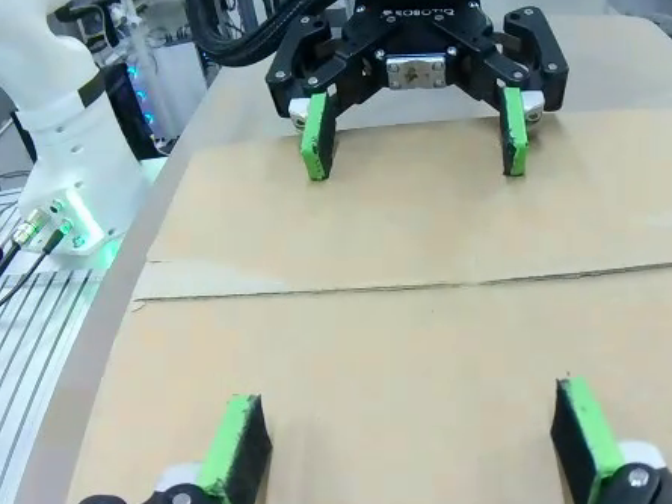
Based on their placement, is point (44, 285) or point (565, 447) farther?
point (44, 285)

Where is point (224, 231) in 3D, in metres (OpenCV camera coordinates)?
(-0.050, -0.009, 0.242)

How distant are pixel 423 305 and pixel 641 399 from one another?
0.08 meters

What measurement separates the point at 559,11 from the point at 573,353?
3332 mm

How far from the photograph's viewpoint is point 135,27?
184.0 cm

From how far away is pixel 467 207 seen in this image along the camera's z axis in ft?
0.75

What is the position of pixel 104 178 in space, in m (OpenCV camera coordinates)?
(-0.276, -0.085, 0.610)

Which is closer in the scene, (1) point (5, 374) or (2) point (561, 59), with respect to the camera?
(2) point (561, 59)

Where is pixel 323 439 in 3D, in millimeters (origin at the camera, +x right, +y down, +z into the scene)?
(-4, 52, 146)

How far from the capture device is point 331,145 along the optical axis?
10.59 inches

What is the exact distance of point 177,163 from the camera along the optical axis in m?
0.50

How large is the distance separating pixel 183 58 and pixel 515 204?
197.7cm

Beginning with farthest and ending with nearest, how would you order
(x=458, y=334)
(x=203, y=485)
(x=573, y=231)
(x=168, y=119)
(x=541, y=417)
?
(x=168, y=119) > (x=573, y=231) > (x=458, y=334) > (x=541, y=417) > (x=203, y=485)

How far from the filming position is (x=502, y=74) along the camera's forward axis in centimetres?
24.7

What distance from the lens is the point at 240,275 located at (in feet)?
0.72

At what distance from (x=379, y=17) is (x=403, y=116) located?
0.22 m

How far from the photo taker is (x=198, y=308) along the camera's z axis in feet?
0.64

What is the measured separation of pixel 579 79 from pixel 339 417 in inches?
19.69

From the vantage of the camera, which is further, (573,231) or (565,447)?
(573,231)

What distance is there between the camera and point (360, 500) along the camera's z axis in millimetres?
131

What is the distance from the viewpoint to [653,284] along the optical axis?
16.5cm

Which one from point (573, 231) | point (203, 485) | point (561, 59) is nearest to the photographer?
point (203, 485)

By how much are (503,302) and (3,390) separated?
21.66 inches
